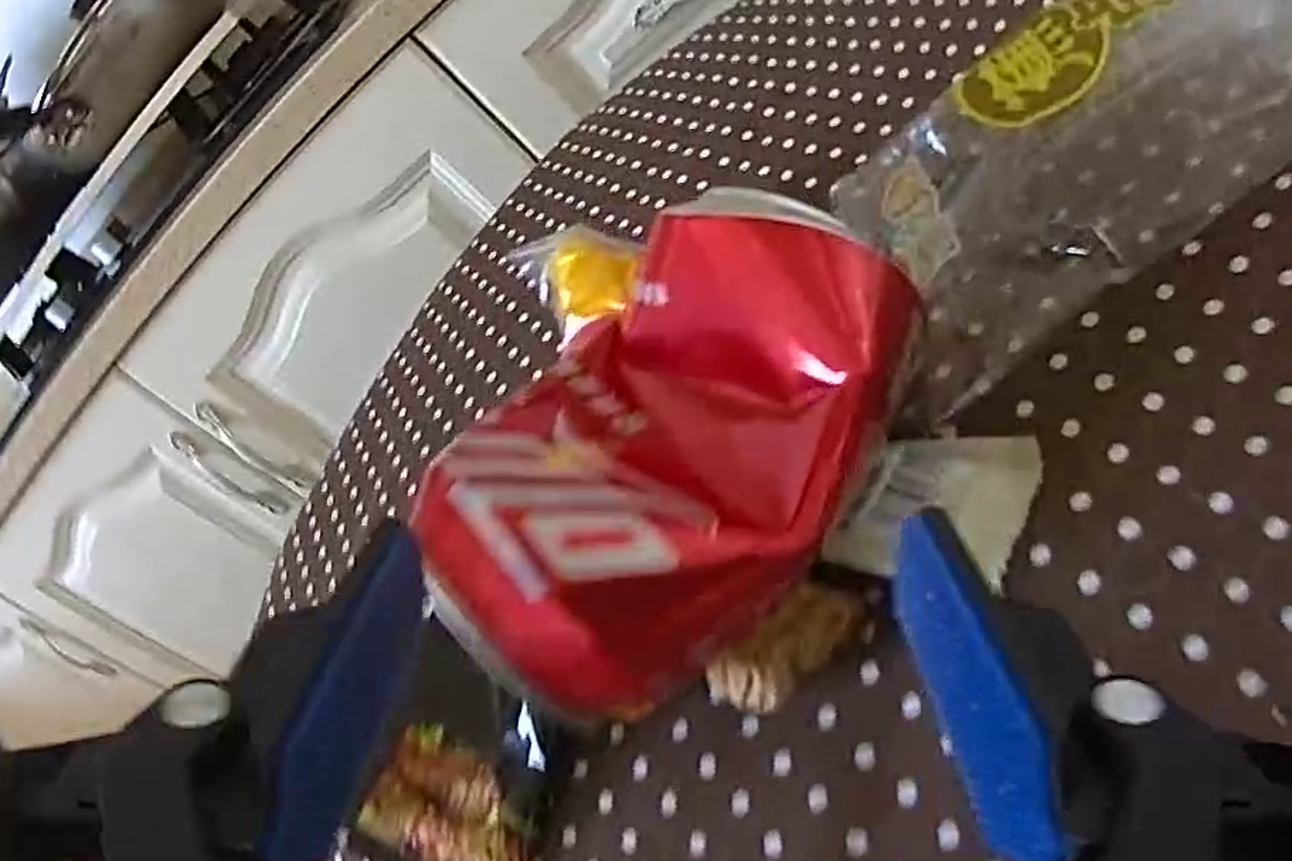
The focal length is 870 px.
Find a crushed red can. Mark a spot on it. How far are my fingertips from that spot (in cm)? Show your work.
Where the fingertips would meet: pixel (654, 533), depth ≈ 13.1 cm
Crushed red can: pixel (679, 477), depth ≈ 14.5 cm
Forward = object depth - fingertip depth = 14.5 - 13.1 = 1.4 cm
Right of the fingertips ≈ 0.4 cm
Down from the fingertips ≈ -0.6 cm
Distance = sqrt(forward^2 + right^2 + down^2) = sqrt(1.4^2 + 0.4^2 + (-0.6)^2) = 1.6 cm
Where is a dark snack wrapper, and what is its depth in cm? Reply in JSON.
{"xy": [449, 803], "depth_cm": 17.4}
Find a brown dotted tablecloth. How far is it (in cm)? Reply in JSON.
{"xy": [1285, 635], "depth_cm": 10.2}
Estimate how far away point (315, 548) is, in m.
0.316
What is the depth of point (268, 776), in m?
0.066
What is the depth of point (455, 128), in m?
0.664
